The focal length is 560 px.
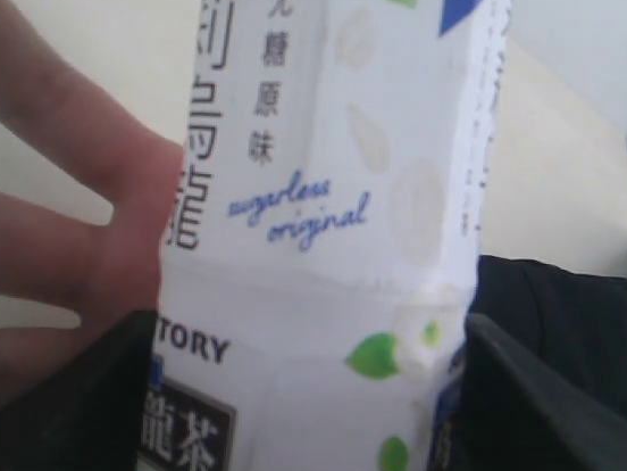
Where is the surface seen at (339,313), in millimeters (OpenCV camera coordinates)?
(3, 10, 75)

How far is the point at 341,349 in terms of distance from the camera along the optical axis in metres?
0.07

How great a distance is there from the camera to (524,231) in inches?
15.67

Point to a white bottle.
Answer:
(322, 240)

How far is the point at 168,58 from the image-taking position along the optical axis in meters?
0.23

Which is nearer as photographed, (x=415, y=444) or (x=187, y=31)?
(x=415, y=444)

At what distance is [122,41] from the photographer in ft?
0.72

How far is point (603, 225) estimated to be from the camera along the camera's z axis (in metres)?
0.50

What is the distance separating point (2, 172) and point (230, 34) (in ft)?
0.42

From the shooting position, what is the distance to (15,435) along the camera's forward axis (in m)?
0.07

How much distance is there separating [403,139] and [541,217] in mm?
380

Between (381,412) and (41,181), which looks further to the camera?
(41,181)

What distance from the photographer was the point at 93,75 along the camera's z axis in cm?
20.9

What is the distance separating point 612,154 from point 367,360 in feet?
1.92

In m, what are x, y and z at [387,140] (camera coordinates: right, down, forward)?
(0.010, -0.013, 0.076)

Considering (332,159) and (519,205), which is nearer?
(332,159)

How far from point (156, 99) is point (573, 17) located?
0.39 meters

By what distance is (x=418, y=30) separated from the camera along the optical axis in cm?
7.5
